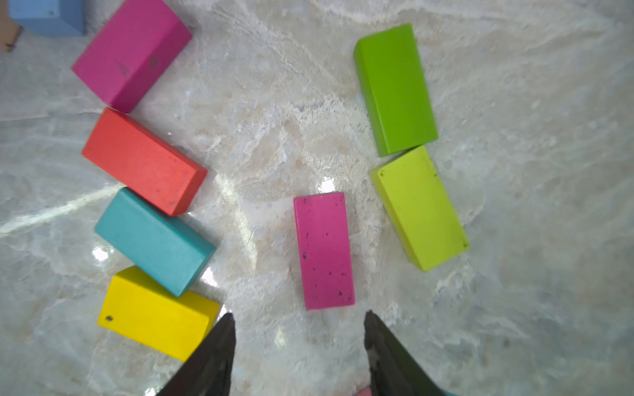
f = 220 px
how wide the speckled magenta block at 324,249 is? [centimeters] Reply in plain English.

2.8 cm or so.

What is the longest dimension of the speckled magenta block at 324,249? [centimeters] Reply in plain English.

I make the speckled magenta block at 324,249 about 6.0 cm.

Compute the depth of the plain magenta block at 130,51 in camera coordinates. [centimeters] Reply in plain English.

11.9 cm, roughly.

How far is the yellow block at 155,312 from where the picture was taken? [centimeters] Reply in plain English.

Maybe 12.6 cm.

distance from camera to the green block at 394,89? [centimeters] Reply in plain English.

That's 11.7 cm.

